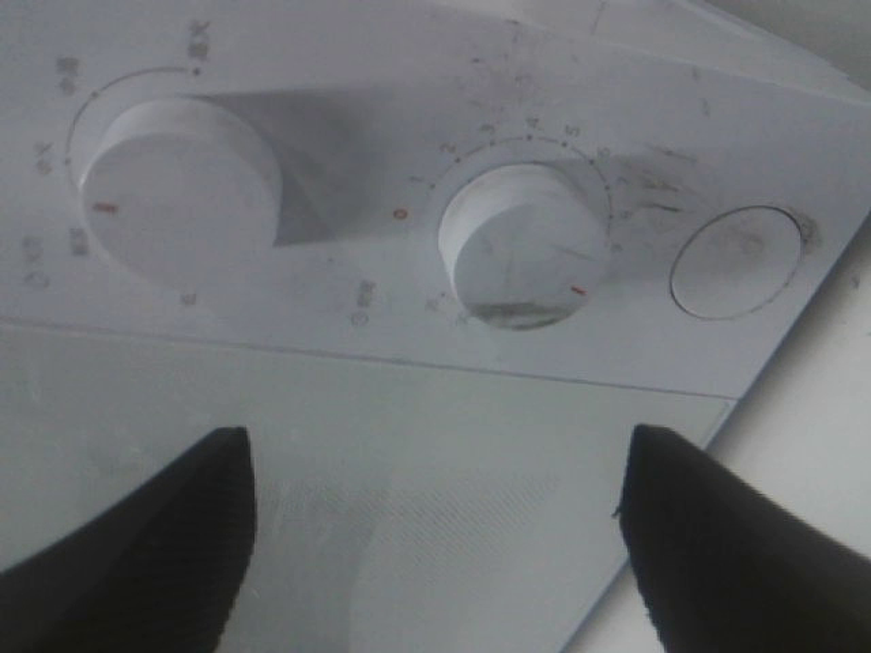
The gripper needs to line up with the round button at pixel [735, 261]; what side-to-side move does that take?
Answer:
right by 8.0 centimetres
How far must the arm move sideways so the gripper is aligned with the numbered dial at pixel [524, 245]?
Answer:
right by 2.0 centimetres
remaining fingertip advance to the numbered dial at pixel [524, 245]?
Answer:
4.1 centimetres
What forward advance puts the fingertips level with the round button at pixel [735, 261]?
Answer:
6.9 centimetres
How much should the hand move up or down, in its own frame, to line up with the numbered dial at pixel [524, 245]?
Answer:
up by 3.0 centimetres
